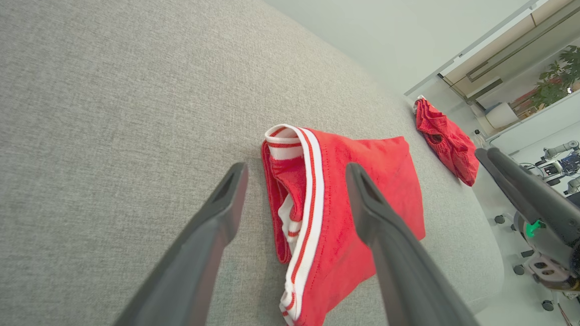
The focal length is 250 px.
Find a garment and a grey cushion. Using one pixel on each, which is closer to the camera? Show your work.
Garment: pixel (447, 139), depth ≈ 44.3 cm
Grey cushion: pixel (135, 80), depth ≈ 16.8 cm
Depths: 16.8 < 44.3
Closer: grey cushion
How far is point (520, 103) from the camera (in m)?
3.136
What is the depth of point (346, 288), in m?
0.196
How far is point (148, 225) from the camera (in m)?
0.143
